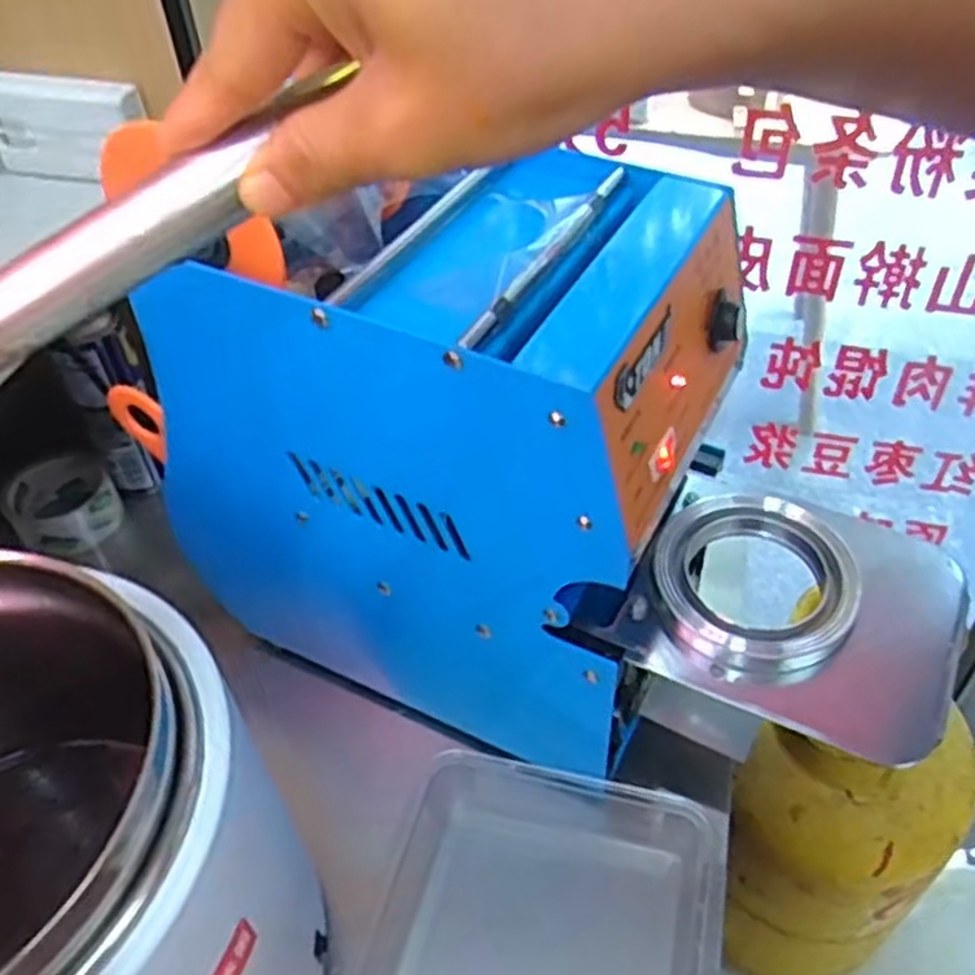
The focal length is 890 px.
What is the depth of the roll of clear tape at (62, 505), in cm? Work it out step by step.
Edge pixels: (0, 507), (124, 507)
Physical size ≈ 11.6 cm
Size in pixels = 124 − 0 = 124 px
Depth = focal length × physical size ÷ size in pixels = 890 × 11.6 ÷ 124 = 83.3 cm
